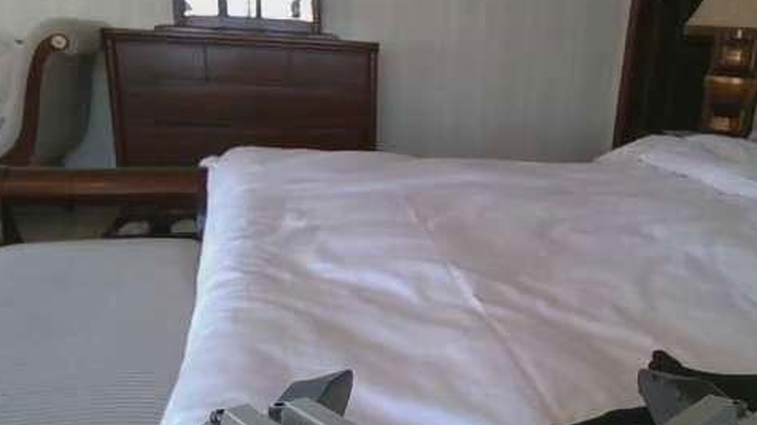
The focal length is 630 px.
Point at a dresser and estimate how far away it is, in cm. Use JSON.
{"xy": [196, 94], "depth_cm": 272.3}
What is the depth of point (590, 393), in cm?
54.0
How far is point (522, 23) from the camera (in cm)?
354.3
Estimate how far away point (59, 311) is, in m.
1.007
